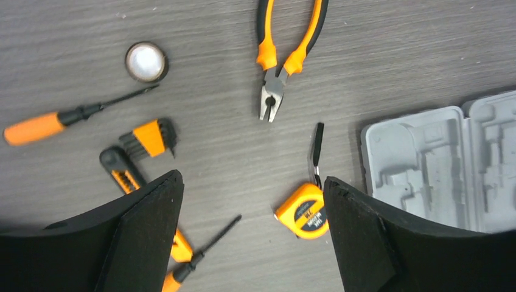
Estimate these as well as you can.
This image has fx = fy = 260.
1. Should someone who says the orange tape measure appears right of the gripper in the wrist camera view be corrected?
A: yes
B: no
B
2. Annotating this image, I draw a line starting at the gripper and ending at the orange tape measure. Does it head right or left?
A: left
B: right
B
